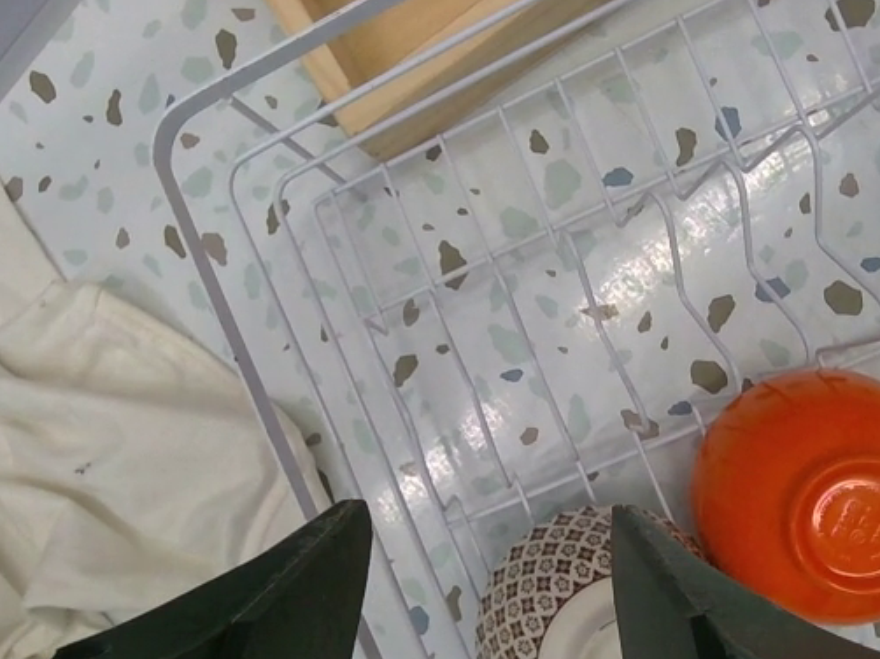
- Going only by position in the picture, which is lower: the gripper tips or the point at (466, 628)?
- The point at (466, 628) is lower in the picture.
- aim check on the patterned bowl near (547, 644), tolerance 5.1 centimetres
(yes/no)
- no
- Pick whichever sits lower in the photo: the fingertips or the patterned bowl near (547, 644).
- The patterned bowl near (547, 644) is lower in the photo.
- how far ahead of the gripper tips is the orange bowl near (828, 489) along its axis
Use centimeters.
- Estimated 6.0 centimetres.
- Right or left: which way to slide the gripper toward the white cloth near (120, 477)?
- Confirmed: left.
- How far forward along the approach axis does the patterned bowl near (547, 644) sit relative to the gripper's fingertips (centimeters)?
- About 2.3 centimetres along the axis.
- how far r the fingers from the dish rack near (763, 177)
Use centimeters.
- I'd put it at 24.7 centimetres.
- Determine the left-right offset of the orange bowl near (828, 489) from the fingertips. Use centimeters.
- It comes to 11.8 centimetres right.
